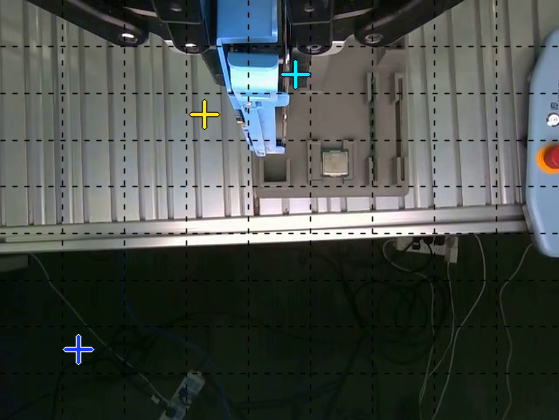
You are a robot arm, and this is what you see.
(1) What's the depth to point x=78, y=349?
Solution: Approximately 51.5 in.
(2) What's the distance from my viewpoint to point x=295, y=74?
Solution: Approximately 5.2 in.
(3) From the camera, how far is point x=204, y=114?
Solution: Approximately 18.9 in.
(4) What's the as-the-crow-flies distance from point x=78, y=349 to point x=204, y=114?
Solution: Approximately 49.5 in.
